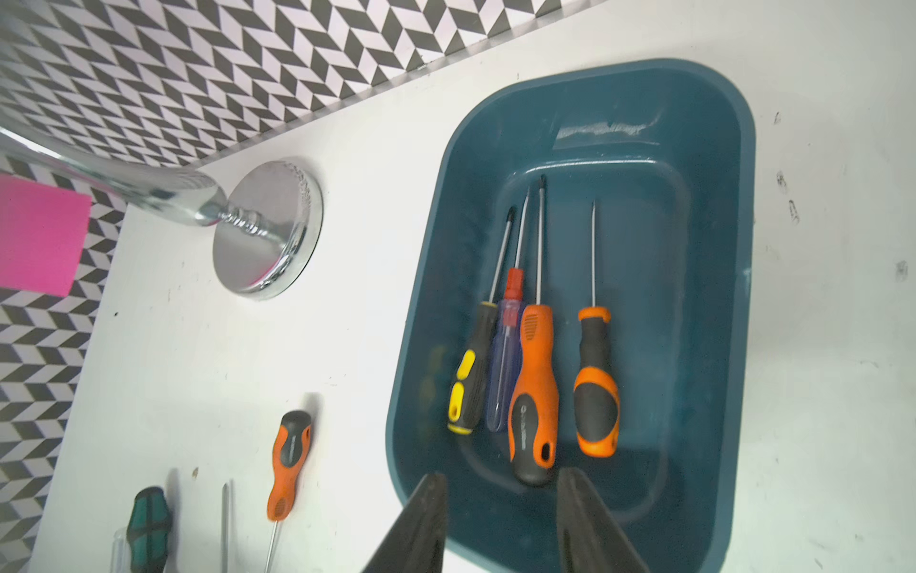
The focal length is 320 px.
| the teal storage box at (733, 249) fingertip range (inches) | 5.3 |
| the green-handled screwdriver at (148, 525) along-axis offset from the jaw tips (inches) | 4.6 |
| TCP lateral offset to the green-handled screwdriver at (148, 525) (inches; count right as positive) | -12.6 |
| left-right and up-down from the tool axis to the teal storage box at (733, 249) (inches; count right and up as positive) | 4.2, 1.7 |
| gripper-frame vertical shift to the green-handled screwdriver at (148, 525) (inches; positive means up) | -9.1 |
